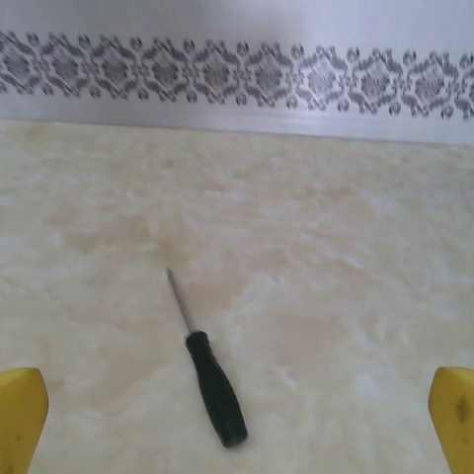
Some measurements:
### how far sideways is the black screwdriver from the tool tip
1.1 cm to the left

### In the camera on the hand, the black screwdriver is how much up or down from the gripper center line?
10.3 cm down

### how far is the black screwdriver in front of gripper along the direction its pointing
9.3 cm

